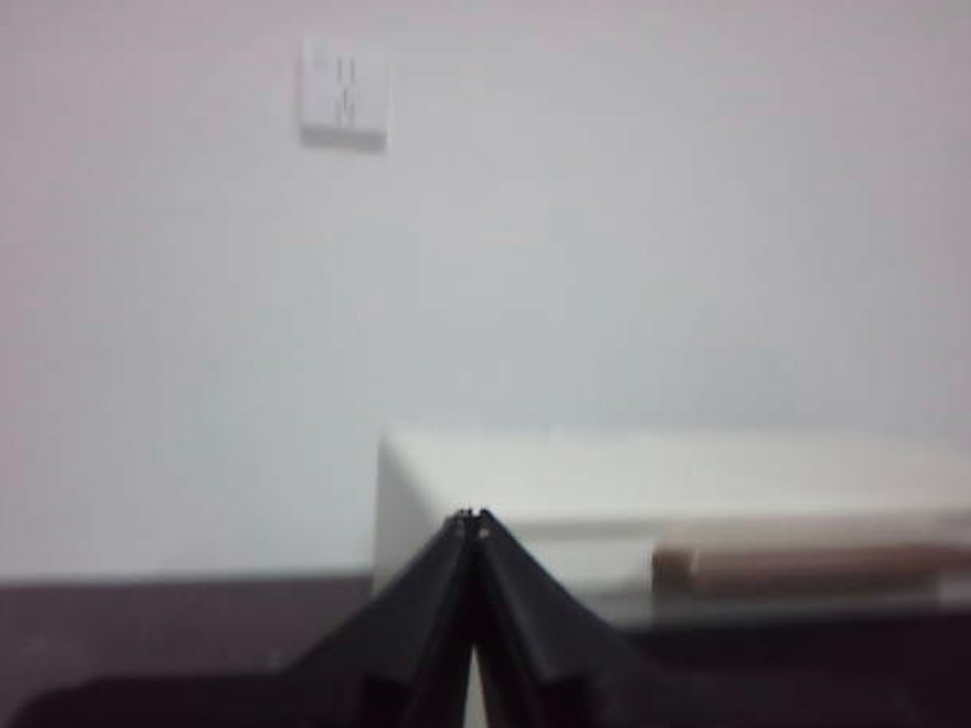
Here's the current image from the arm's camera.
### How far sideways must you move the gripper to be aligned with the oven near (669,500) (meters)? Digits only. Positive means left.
-0.081

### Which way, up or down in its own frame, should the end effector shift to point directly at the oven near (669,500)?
down

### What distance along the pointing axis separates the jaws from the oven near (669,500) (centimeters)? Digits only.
16.2

